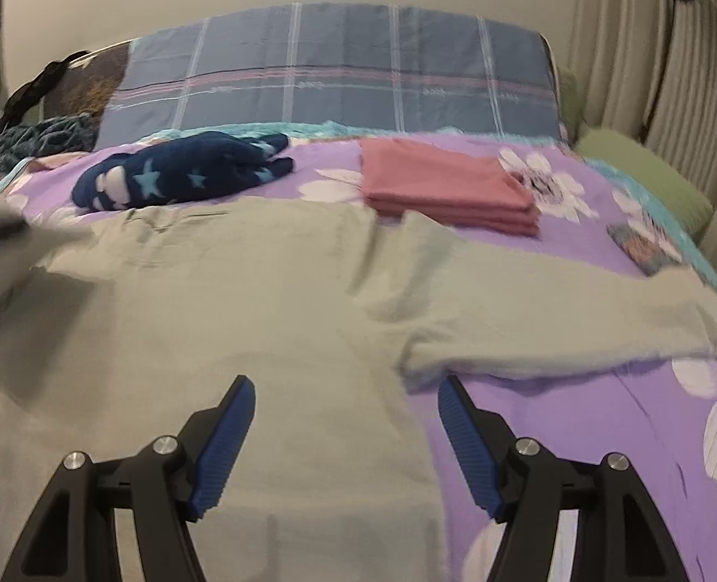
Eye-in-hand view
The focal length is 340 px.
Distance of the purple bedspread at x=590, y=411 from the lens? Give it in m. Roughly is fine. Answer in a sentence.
Measured from the camera, the purple bedspread at x=590, y=411 is 0.17 metres away.
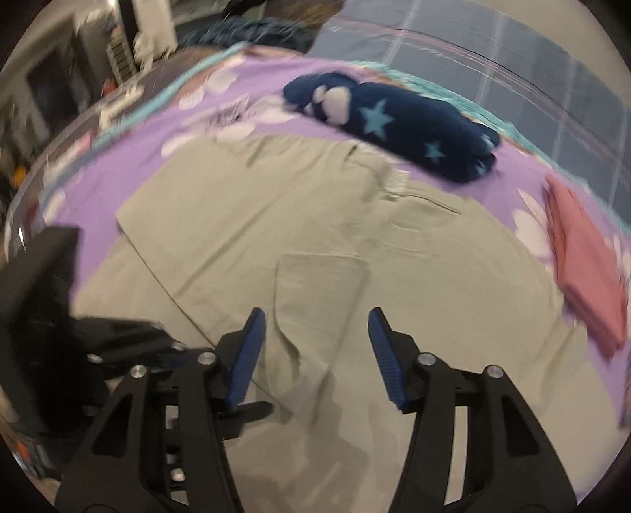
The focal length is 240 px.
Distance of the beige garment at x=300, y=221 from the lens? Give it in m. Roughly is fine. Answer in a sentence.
Measured from the camera, the beige garment at x=300, y=221 is 0.22 metres away.
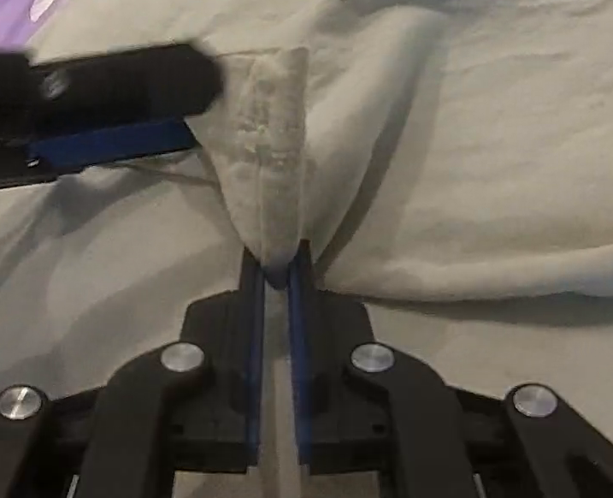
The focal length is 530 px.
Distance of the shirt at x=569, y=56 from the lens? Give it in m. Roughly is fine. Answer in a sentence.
Measured from the camera, the shirt at x=569, y=56 is 0.12 metres away.
